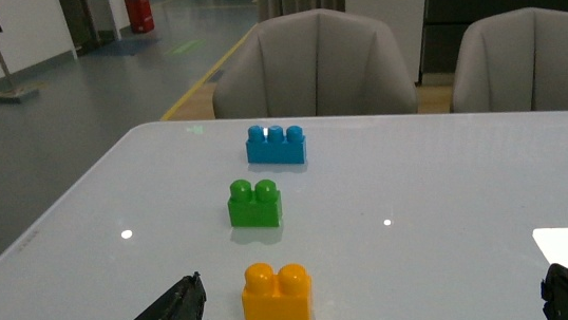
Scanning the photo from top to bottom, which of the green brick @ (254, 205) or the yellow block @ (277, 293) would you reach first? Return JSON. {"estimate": "the green brick"}
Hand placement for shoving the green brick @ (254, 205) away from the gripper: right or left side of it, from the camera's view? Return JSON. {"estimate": "right"}
